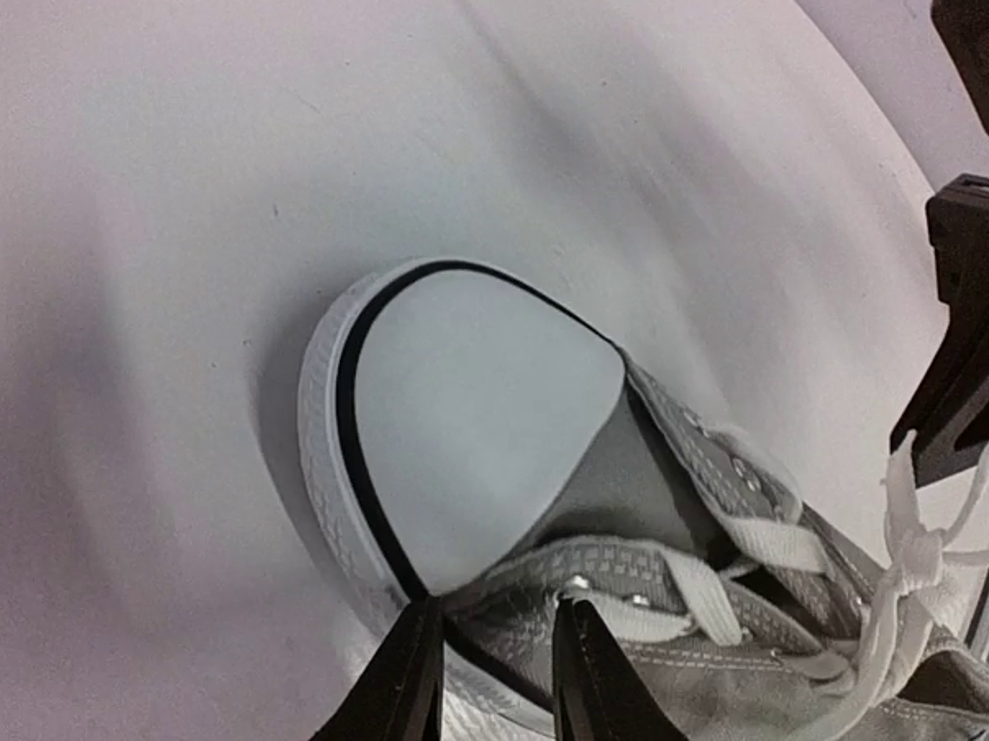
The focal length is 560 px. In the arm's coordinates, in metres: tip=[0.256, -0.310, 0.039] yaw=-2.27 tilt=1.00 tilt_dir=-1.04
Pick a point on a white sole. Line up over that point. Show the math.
White sole: at (320, 433)
Going straight down, the gripper lands at: (501, 619)
Offset right in the image ≈ -0.035 m
Offset up in the image ≈ 0.035 m
Image right, in the arm's axes = (cos(yaw), sin(yaw)) = (cos(-2.27), sin(-2.27)) = (-0.644, -0.765)
Image up, in the arm's axes = (-sin(yaw), cos(yaw)) = (0.765, -0.644)
Move = offset right · image right + offset up · image up = -0.035 · (-0.644, -0.765) + 0.035 · (0.765, -0.644) = (0.049, 0.004) m
Target = tip + move = (0.256, -0.310) + (0.049, 0.004) = (0.305, -0.306) m
Length of the move = √(0.049² + 0.004²) = 0.049 m
Lined up before the move (within 0.02 m)? 0.049 ≥ 0.02, so no
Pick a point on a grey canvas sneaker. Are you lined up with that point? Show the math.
Grey canvas sneaker: at (445, 469)
Going straight down, the gripper lands at: (501, 619)
Offset right in the image ≈ -0.012 m
Offset up in the image ≈ 0.029 m
Image right, in the arm's axes = (cos(yaw), sin(yaw)) = (cos(-2.27), sin(-2.27)) = (-0.644, -0.765)
Image up, in the arm's axes = (-sin(yaw), cos(yaw)) = (0.765, -0.644)
Move = offset right · image right + offset up · image up = -0.012 · (-0.644, -0.765) + 0.029 · (0.765, -0.644) = (0.030, -0.009) m
Target = tip + move = (0.256, -0.310) + (0.030, -0.009) = (0.286, -0.319) m
Length of the move = √(0.030² + (-0.009)²) = 0.031 m
Lined up (within 0.02 m)? 0.031 ≥ 0.02, so no
